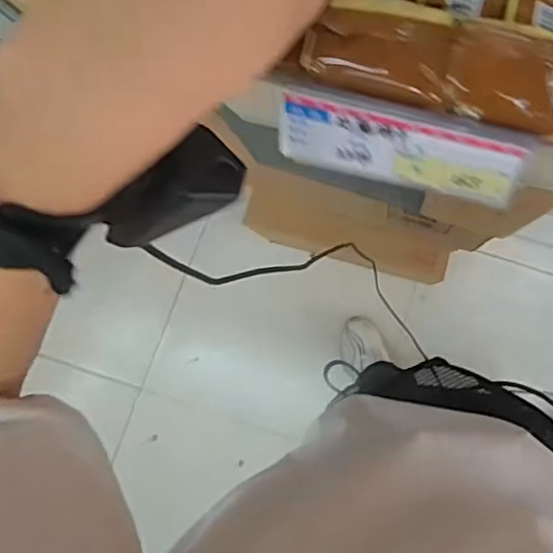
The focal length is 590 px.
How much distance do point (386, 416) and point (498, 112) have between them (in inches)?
16.72

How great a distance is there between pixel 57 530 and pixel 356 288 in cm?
127.8

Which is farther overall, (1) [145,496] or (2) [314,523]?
(1) [145,496]

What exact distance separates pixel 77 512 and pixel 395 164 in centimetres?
21.2

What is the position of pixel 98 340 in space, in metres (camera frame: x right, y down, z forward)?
(-0.408, 0.133, 1.609)

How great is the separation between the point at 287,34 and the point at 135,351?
1515mm

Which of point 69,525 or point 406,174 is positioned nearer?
point 406,174

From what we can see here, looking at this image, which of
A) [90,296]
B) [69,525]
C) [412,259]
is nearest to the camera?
[69,525]

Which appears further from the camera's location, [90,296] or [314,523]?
[90,296]

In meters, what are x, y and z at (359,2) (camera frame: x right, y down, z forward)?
(0.034, -0.113, 0.224)

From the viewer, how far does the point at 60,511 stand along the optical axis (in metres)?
0.302

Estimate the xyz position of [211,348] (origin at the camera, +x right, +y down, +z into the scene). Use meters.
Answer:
(-0.144, 0.168, 1.650)

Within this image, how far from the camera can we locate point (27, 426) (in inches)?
12.37

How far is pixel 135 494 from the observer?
5.414 feet

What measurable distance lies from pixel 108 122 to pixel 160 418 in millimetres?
1531

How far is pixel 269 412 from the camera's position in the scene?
1.621 meters

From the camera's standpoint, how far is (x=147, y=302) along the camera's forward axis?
5.354ft

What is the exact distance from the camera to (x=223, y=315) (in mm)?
1638

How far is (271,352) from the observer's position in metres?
1.615

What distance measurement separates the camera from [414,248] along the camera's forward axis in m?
1.268

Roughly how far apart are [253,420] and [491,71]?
4.904 ft

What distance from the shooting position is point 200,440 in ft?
5.437

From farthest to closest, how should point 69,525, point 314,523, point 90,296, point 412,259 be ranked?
point 90,296, point 412,259, point 314,523, point 69,525
